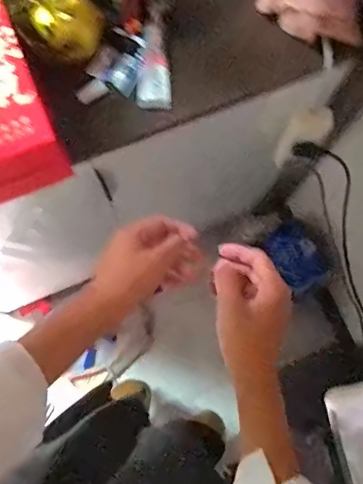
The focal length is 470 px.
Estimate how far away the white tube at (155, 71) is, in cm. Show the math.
Edge pixels: (154, 22), (153, 110)
Actual size ≈ 11.2 cm
Apparent size = √((154 − 153)² + (110 − 22)²) = 88 px
Depth = focal length × actual size ÷ apparent size = 470 × 11.2 ÷ 88 = 59.8 cm
